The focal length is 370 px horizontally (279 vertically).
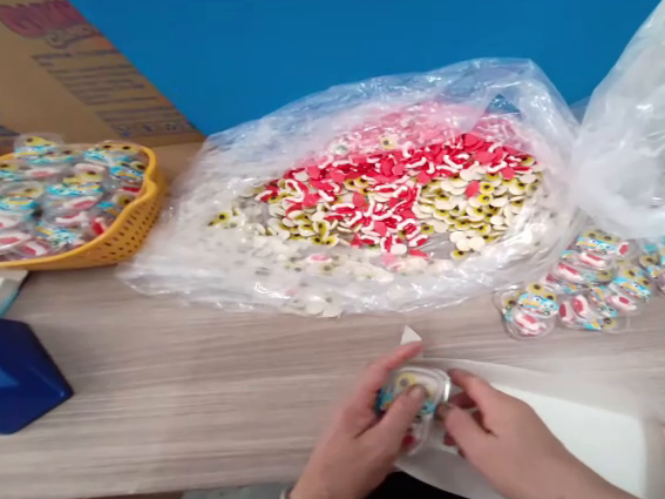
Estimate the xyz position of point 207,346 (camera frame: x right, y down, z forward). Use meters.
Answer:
(-0.128, 0.142, 0.486)

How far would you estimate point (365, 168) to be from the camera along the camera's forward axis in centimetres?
50.0

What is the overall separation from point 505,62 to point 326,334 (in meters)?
0.45

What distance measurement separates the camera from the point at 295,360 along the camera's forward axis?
0.44 m

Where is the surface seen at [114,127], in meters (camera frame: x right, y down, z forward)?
(-0.322, -0.260, 0.710)

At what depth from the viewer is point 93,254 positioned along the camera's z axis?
0.53 m

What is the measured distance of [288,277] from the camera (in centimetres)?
48.0

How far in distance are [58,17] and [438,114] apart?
17.72 inches

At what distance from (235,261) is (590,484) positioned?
0.45 m

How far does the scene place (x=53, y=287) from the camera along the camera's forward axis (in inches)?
23.49

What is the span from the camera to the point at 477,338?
1.245 ft

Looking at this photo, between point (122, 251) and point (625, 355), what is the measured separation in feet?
1.97

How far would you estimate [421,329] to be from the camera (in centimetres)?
40.7

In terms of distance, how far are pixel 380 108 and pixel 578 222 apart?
29.9cm

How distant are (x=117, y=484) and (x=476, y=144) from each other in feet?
1.90

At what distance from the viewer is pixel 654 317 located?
0.32m

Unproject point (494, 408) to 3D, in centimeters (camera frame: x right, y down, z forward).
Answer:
(12.0, 16.2, 26.2)

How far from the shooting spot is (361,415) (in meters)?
0.29
